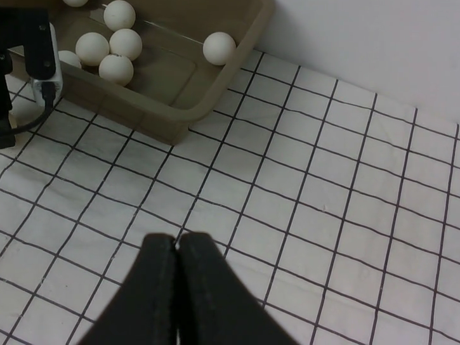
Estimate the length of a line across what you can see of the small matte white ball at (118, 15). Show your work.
True size ≈ 4.0 cm
Edges: (103, 18), (134, 12)
Size in the image = √((134 − 103)² + (18 − 12)²) = 32 px
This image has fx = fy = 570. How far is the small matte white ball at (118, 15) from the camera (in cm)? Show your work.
Distance from the camera = focal length × true size ÷ size in the image = 570 × 4.0 ÷ 32 = 71.2 cm
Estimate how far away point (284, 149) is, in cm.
63.5
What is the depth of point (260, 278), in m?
0.539
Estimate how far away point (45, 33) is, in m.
0.496
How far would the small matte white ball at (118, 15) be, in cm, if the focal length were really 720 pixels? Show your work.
Distance from the camera = focal length × true size ÷ size in the image = 720 × 4.0 ÷ 32 = 90.0 cm
